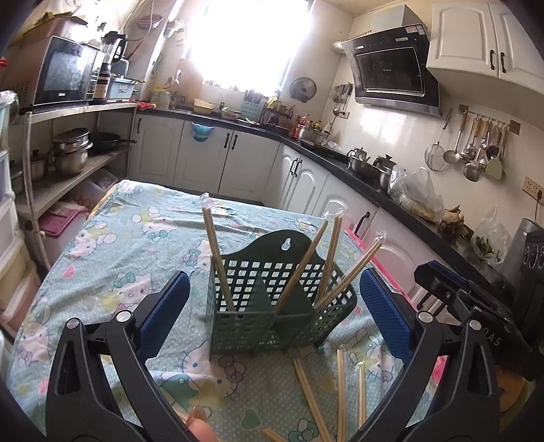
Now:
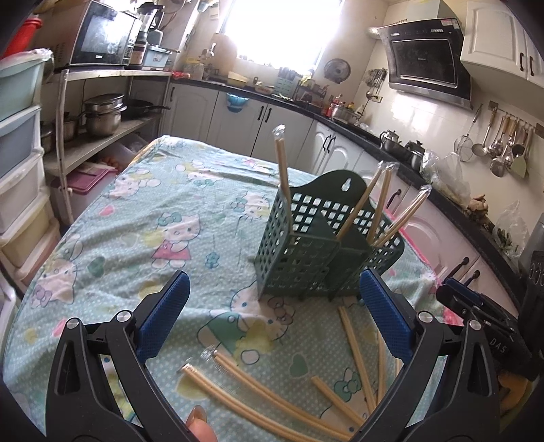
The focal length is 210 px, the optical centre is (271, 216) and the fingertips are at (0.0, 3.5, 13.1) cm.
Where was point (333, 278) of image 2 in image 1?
[284, 333]
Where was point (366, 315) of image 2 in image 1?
[323, 364]
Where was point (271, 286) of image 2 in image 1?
[218, 349]
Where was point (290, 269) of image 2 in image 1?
[231, 336]
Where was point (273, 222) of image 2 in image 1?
[212, 291]
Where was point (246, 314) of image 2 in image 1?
[196, 375]
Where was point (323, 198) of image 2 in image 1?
[262, 261]
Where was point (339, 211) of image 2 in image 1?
[283, 269]
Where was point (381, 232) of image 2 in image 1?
[333, 284]
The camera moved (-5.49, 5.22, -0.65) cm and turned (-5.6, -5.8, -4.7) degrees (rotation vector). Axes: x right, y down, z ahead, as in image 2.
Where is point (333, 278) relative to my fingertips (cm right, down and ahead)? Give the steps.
Match in image 1: (284, 333)
Lens distortion: too large to triangulate
Estimated depth ≈ 25.8 cm
Right of the camera ≈ 8.1 cm
Down from the camera ≈ 8.1 cm
From the fingertips = (right, down, depth) - fingertips = (8.1, 8.1, 25.8) - (0.0, 3.5, 13.1) = (8.1, 4.6, 12.7) cm
Between the fingers? no
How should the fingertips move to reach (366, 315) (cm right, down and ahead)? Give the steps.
Match in image 1: (323, 364)
Lens distortion: too large to triangulate
Estimated depth ≈ 26.7 cm
Right of the camera ≈ 14.2 cm
Down from the camera ≈ 14.9 cm
From the fingertips = (right, down, depth) - fingertips = (14.2, 14.9, 26.7) - (0.0, 3.5, 13.1) = (14.2, 11.4, 13.6) cm
Between the fingers? no
